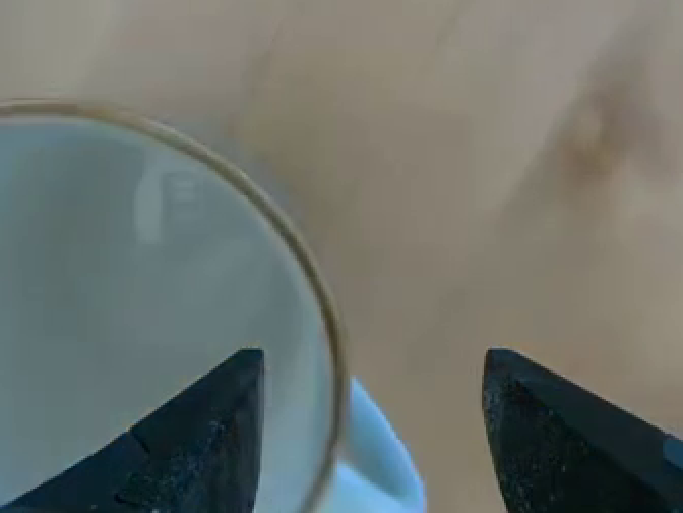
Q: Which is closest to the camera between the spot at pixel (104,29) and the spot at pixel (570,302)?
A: Closer: the spot at pixel (104,29)
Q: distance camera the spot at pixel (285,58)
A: Around 224 mm.
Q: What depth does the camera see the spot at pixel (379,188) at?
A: The camera is 239 mm from the spot at pixel (379,188).
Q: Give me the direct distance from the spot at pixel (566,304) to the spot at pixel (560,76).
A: Straight line: 85 mm.
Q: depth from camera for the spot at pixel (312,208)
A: I'd say 238 mm.
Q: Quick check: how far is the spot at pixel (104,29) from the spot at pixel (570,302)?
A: Close to 196 mm.
